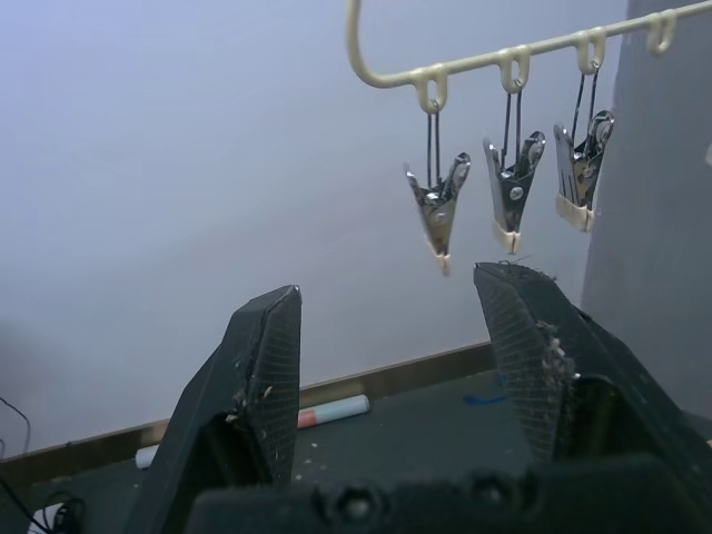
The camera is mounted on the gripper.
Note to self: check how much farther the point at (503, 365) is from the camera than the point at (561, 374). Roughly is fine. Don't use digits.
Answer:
three centimetres
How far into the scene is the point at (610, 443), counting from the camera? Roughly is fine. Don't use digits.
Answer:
seven centimetres
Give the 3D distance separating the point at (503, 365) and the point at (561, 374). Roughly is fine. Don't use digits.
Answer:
three centimetres
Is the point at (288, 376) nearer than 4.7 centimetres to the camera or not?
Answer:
no
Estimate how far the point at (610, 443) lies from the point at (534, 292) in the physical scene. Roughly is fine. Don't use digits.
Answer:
three centimetres
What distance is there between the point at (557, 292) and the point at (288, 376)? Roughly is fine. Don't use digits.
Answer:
five centimetres
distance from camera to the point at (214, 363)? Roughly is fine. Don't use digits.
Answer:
seven centimetres
